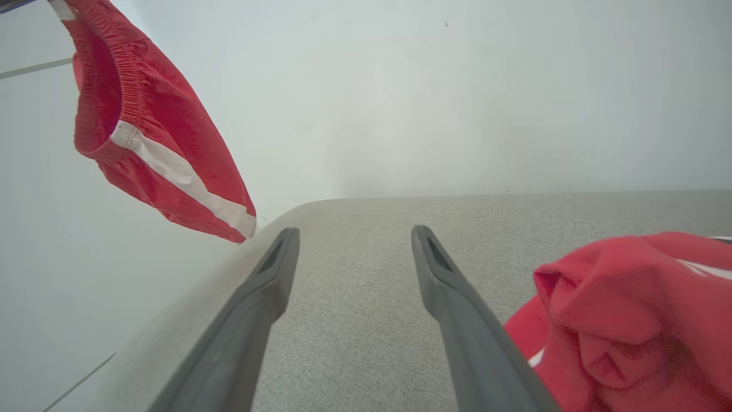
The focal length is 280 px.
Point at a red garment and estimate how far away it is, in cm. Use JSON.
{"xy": [148, 135], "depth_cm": 29.8}
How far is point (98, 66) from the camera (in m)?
0.281
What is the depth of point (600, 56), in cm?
38.8
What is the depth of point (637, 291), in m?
0.094
